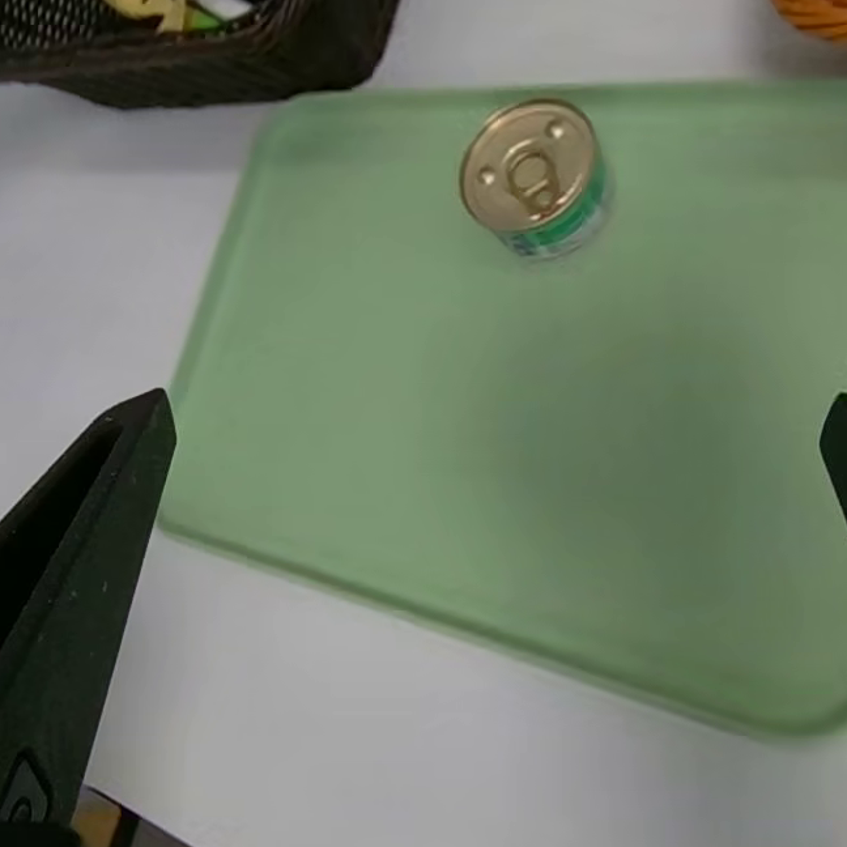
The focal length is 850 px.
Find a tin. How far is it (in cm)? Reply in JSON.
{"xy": [533, 167], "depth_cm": 37.8}
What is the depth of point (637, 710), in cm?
34.1
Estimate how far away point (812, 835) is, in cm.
30.3
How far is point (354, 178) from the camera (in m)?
0.473
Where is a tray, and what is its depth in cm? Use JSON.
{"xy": [498, 435], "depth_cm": 39.9}
